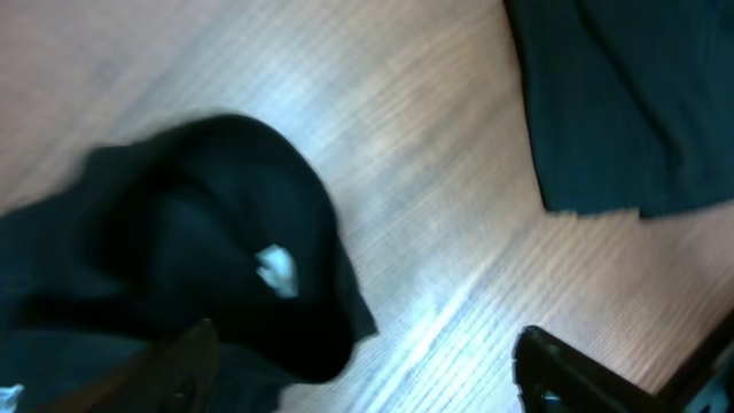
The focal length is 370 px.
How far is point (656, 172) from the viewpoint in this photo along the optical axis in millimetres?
316

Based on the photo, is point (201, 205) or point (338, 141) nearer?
point (201, 205)

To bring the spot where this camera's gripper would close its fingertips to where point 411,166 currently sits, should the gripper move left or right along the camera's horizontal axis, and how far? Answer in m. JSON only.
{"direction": "right", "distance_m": 0.033}

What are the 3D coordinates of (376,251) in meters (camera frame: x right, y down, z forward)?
(0.006, 0.033, 0.282)

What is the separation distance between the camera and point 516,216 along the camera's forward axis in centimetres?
30.2

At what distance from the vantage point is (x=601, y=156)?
12.11 inches

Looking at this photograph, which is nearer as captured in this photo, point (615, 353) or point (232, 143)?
point (232, 143)

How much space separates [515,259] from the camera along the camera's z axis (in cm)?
30.3

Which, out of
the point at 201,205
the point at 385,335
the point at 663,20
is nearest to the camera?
the point at 201,205

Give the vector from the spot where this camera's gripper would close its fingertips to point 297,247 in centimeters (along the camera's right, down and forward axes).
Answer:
(-4.3, -0.9, 13.7)

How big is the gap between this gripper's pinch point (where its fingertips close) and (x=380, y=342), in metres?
0.202

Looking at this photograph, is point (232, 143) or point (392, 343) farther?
point (392, 343)

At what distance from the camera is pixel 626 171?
12.27 inches

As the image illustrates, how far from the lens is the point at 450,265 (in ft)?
0.960

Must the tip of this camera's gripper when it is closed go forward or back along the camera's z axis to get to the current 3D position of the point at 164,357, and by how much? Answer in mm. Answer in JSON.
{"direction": "back", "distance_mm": 24}

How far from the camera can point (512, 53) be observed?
0.296 meters

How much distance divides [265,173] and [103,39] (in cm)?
14.5

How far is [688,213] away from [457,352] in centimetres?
24.7

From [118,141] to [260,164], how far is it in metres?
0.105

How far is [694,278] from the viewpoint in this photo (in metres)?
0.335

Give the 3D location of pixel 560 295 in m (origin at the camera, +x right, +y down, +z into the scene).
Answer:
(0.161, 0.074, 0.311)

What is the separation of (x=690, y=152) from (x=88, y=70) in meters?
0.472

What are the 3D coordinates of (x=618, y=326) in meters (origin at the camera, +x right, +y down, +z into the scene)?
(0.219, 0.104, 0.323)

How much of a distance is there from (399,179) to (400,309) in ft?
0.326

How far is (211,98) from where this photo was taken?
0.256 metres

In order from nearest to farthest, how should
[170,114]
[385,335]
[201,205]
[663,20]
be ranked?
[201,205], [170,114], [385,335], [663,20]

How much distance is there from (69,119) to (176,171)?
94 millimetres
